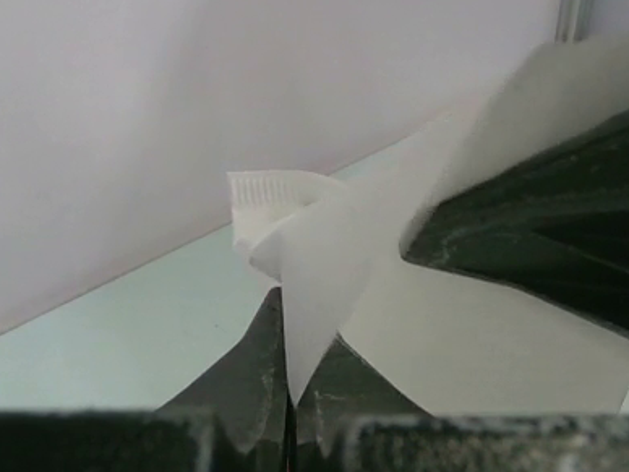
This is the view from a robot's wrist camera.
What is the distance between the camera and point x=289, y=330? That's 11.8 centimeters.
Judging from the image, how far is point x=46, y=150 from point x=608, y=317? 59.5 centimeters or so.
Can you tell me which is farther away, point x=590, y=132 or point x=213, y=0? The more distant is point x=213, y=0.
Can you tell if point x=5, y=403 is closer to the camera than point x=608, y=317? (yes/no) no
Compute the depth of point x=80, y=218 in camera coordinates. Close to 68.4 centimeters.
